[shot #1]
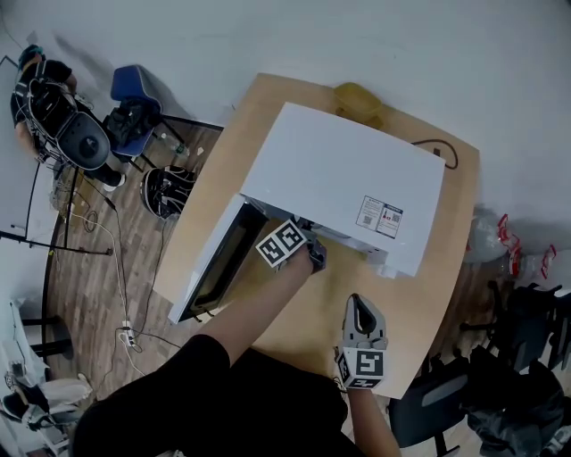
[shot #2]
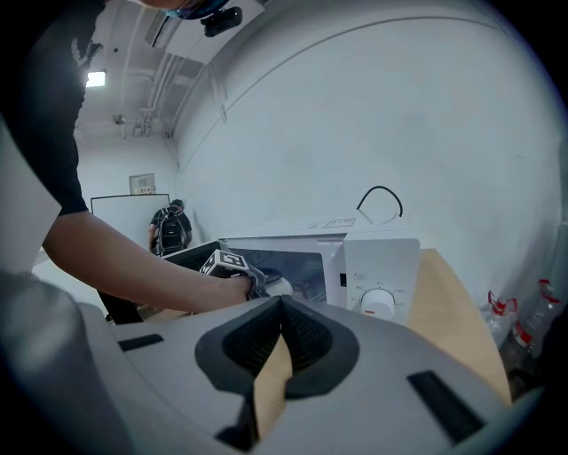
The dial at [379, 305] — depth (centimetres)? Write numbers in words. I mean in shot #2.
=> eleven centimetres
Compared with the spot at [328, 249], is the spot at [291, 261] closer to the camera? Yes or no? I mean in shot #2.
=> no
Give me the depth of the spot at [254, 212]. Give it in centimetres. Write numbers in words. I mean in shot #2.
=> one hundred three centimetres
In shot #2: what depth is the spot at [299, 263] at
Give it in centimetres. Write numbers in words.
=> fifty-four centimetres
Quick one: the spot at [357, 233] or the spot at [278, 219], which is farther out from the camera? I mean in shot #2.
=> the spot at [278, 219]
